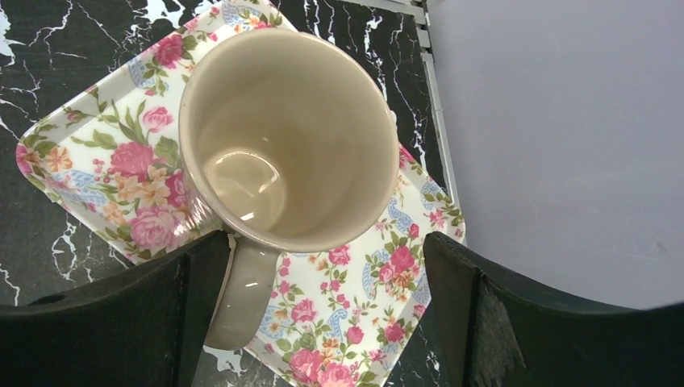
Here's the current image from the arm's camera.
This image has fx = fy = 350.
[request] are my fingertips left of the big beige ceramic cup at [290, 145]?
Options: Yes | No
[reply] No
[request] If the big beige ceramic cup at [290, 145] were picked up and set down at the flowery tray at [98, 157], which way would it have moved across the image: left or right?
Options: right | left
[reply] left
